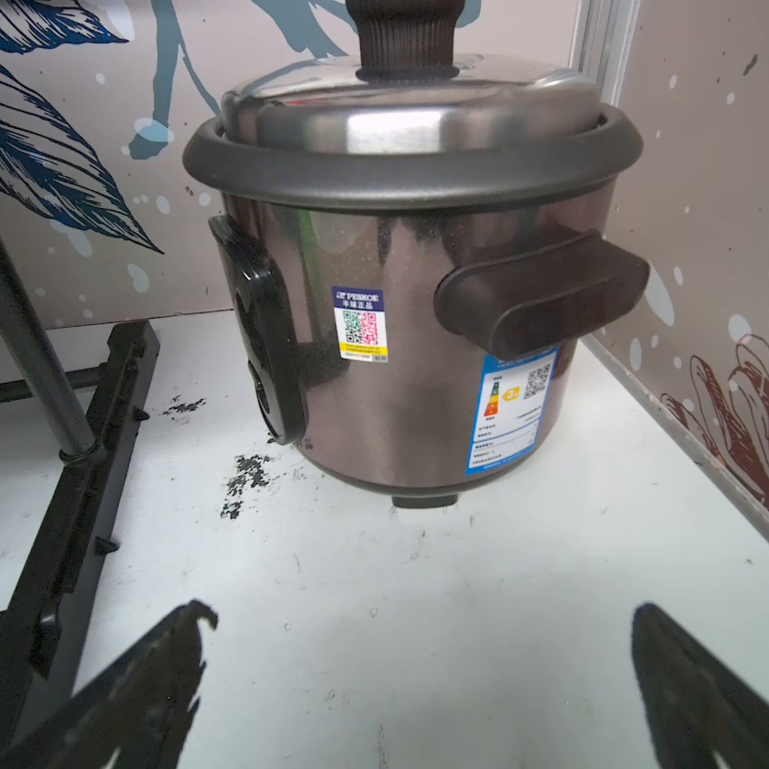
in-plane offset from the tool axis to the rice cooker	0.2 centimetres to the left / 8.2 centimetres up.
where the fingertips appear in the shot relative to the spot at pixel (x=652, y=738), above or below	Above.
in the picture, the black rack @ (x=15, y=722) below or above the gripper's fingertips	Below.
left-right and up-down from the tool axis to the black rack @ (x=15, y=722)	14.1 centimetres to the left / 8.0 centimetres down.
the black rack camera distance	15.1 centimetres.
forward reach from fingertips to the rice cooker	8.8 centimetres.
